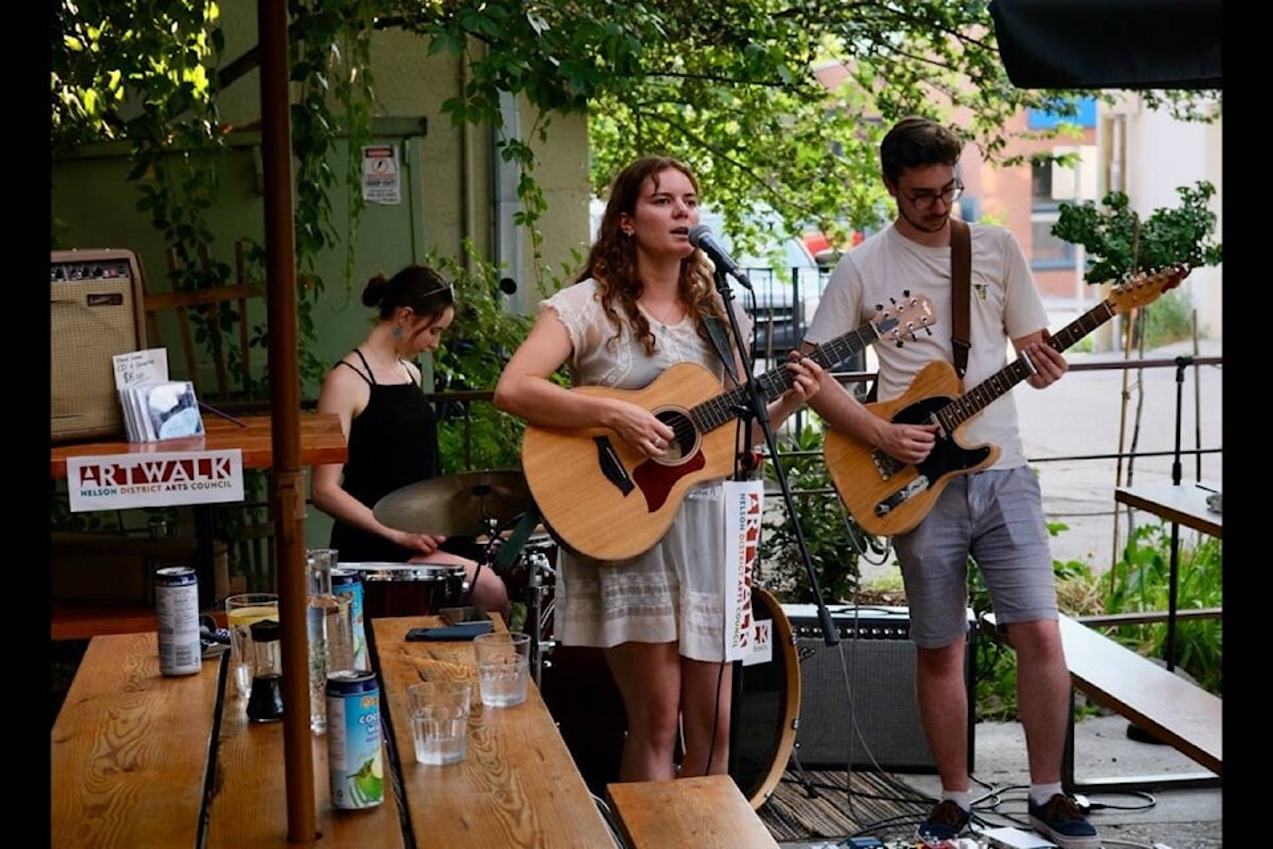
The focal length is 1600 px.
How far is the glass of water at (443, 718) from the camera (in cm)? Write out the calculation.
Edge pixels: (440, 679), (440, 766)
True size ≈ 14.1 cm
Size in pixels = 766 - 679 = 87 px
Depth = focal length · true size / size in pixels = 1600 · 14.1 / 87 = 259.3 cm
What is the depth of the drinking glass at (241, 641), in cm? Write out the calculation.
Edge pixels: (234, 594), (246, 700)
True size ≈ 20.2 cm
Size in pixels = √((246 - 234)² + (700 - 594)²) = 107 px
Depth = focal length · true size / size in pixels = 1600 · 20.2 / 107 = 302.1 cm
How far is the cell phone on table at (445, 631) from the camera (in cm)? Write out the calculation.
Edge pixels: (405, 638), (494, 628)
True size ≈ 18.7 cm
Size in pixels = √((494 - 405)² + (638 - 628)²) = 90 px
Depth = focal length · true size / size in pixels = 1600 · 18.7 / 90 = 332.4 cm
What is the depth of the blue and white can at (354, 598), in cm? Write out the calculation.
Edge pixels: (348, 567), (354, 669)
True size ≈ 19.0 cm
Size in pixels = √((354 - 348)² + (669 - 567)²) = 102 px
Depth = focal length · true size / size in pixels = 1600 · 19.0 / 102 = 298.0 cm
